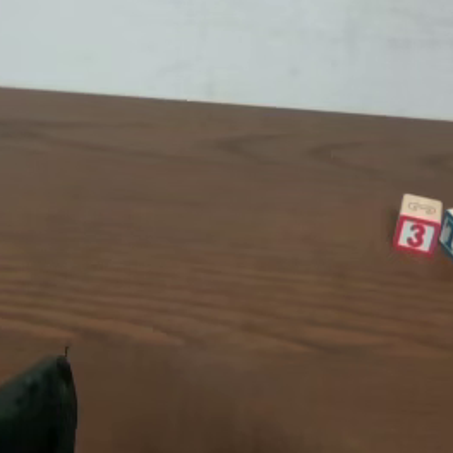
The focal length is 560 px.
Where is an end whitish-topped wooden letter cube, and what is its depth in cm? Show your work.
Position in the image: (422, 211)
Endpoints: (413, 250), (424, 198)
Apparent span = sqrt((424 - 413)^2 + (250 - 198)^2) = 53 px
Real span: about 3.9 cm
Depth = focal length * real span / apparent span = 560 * 3.9 / 53 = 41.2 cm
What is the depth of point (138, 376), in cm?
29.2
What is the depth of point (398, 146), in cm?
55.2
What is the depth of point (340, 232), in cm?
42.0
